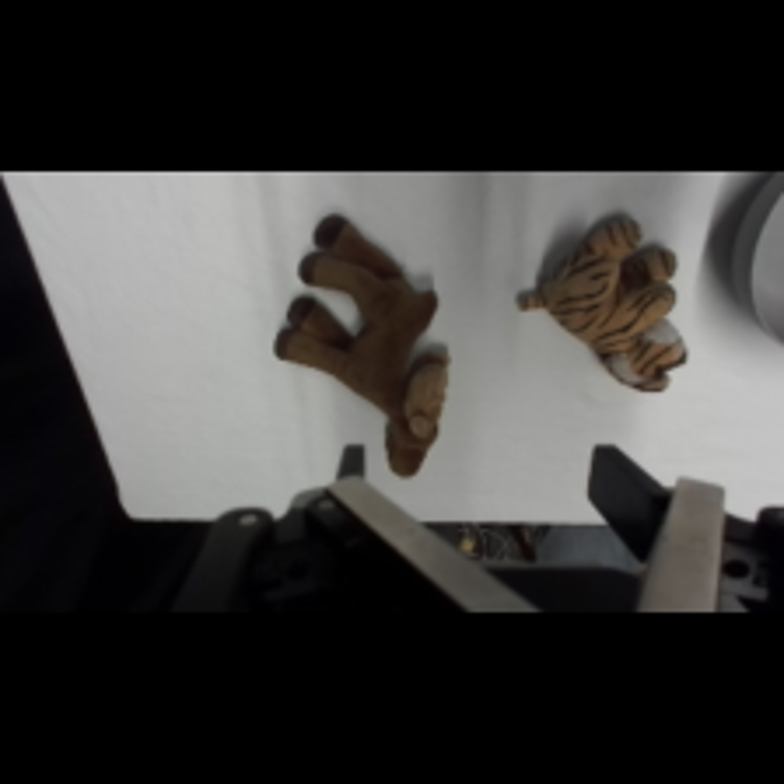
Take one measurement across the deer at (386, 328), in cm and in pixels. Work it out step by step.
True size ≈ 11.1 cm
Endpoints: (336, 379), (428, 287)
Apparent size = √((428 − 336)² + (379 − 287)²) = 130 px
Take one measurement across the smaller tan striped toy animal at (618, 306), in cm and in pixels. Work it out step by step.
True size ≈ 9.9 cm
Endpoints: (589, 346), (664, 245)
Apparent size = √((664 − 589)² + (346 − 245)²) = 126 px
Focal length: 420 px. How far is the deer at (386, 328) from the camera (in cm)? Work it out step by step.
Depth = focal length × true size ÷ apparent size = 420 × 11.1 ÷ 130 = 35.9 cm
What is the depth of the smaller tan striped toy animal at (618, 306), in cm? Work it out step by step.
Depth = focal length × true size ÷ apparent size = 420 × 9.9 ÷ 126 = 33.0 cm
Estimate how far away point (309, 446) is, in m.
0.465
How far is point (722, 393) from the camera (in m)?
0.401
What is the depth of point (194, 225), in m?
0.379
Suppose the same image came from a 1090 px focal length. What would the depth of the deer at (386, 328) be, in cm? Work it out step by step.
Depth = focal length × true size ÷ apparent size = 1090 × 11.1 ÷ 130 = 93.1 cm
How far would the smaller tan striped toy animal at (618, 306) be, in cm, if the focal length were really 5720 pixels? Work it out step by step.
Depth = focal length × true size ÷ apparent size = 5720 × 9.9 ÷ 126 = 449.4 cm
